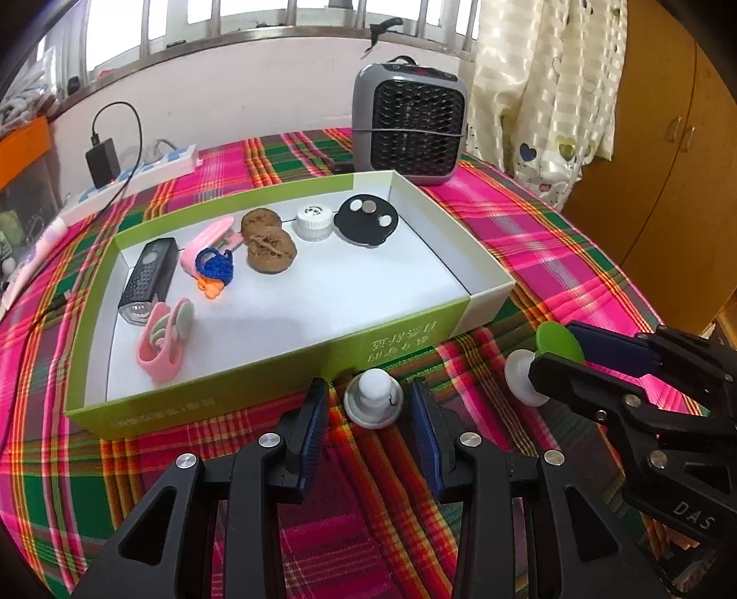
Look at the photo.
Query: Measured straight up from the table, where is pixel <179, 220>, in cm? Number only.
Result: 2.9
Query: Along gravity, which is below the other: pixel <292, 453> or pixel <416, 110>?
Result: pixel <292, 453>
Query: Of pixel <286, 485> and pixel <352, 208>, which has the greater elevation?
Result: pixel <286, 485>
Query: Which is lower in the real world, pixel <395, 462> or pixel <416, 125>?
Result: pixel <395, 462>
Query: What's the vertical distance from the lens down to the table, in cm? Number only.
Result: 12.3
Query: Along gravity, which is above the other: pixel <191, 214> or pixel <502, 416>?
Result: pixel <191, 214>
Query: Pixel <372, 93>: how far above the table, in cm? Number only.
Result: 9.8
